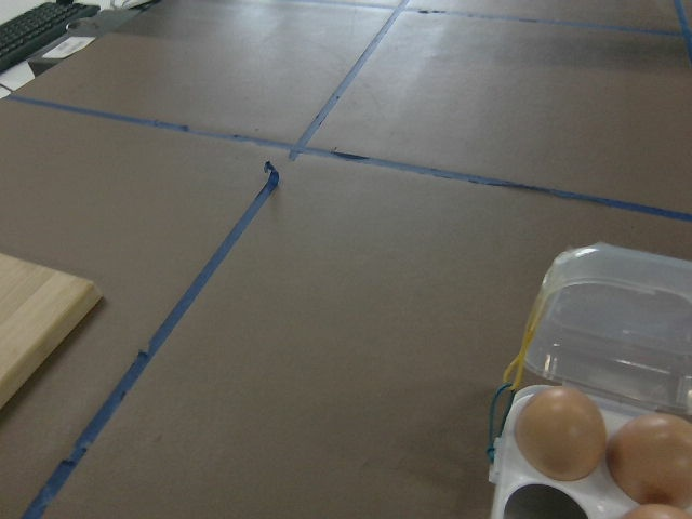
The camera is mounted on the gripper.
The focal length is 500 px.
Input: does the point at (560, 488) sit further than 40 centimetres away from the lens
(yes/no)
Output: no
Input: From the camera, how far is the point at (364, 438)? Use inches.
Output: 11.9 inches from the camera.
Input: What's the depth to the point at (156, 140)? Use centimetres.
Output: Roughly 54.1 centimetres.
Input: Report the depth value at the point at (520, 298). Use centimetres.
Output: About 37.1 centimetres from the camera.
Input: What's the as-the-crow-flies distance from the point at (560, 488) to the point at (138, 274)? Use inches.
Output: About 13.0 inches apart.
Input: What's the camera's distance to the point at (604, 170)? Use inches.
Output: Estimated at 18.7 inches.
